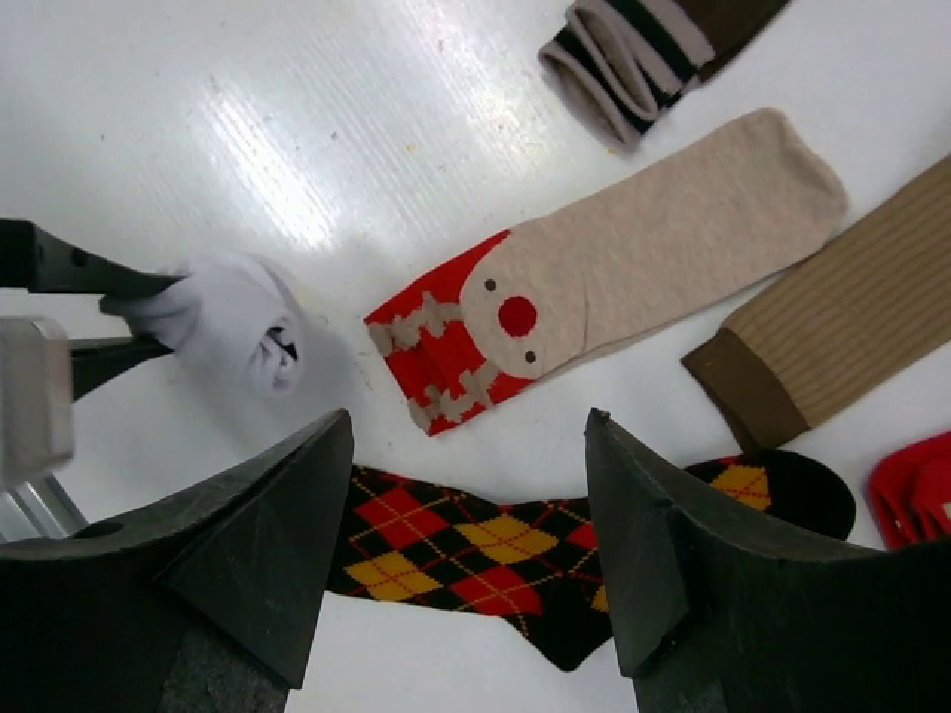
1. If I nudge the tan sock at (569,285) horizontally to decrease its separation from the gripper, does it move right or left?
left
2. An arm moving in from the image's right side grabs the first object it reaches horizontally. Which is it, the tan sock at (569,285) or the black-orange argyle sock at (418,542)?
the tan sock
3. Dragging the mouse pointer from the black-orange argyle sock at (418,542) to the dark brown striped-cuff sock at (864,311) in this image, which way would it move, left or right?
right
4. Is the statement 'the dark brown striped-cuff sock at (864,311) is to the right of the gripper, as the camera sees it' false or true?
true
